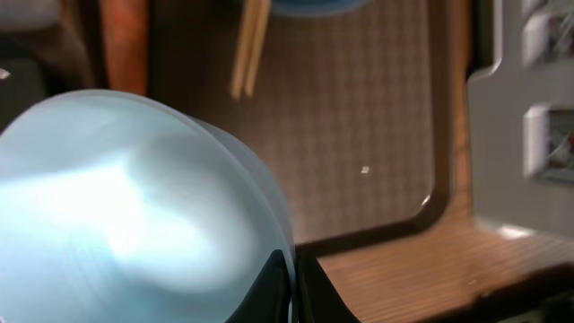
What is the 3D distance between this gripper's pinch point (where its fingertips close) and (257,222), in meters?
0.028

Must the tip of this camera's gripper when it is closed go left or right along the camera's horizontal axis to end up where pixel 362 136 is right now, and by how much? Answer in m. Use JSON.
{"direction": "right", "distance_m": 0.068}

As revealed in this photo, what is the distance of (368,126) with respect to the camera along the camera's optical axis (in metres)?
0.268

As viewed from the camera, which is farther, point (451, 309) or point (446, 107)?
point (451, 309)

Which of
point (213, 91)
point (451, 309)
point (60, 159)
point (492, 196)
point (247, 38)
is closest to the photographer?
point (60, 159)

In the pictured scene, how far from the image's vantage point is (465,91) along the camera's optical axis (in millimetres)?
292

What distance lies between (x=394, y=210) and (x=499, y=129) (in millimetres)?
122

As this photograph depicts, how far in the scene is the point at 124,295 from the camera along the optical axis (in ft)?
0.410

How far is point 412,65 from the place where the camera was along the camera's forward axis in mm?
271

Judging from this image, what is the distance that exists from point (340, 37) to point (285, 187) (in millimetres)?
138

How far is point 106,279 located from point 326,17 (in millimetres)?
238

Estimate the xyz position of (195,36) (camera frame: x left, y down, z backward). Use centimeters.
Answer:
(7.2, -9.7, -22.3)

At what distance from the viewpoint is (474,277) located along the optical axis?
1.079 feet

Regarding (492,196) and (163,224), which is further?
(492,196)

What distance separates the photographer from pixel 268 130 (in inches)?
9.70

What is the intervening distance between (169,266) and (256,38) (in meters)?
0.133

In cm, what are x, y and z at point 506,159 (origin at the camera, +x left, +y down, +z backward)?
(-20.1, -0.3, -26.7)

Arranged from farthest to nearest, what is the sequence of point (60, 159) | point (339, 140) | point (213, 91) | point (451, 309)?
point (451, 309) > point (339, 140) > point (213, 91) > point (60, 159)

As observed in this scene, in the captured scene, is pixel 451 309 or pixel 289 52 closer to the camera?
pixel 289 52

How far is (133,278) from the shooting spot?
127mm

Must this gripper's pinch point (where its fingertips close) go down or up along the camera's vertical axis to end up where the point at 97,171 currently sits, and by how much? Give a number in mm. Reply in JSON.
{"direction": "up", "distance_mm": 30}

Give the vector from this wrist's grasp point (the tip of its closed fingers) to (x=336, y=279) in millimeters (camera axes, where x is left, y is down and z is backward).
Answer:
(-48, 82, -192)

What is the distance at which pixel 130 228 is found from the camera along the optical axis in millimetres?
124

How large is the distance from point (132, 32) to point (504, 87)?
0.303 metres

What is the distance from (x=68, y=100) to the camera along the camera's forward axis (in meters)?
0.094

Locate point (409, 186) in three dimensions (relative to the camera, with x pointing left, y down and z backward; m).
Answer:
(-0.119, 0.024, -0.288)

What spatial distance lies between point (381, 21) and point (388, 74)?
0.047 metres
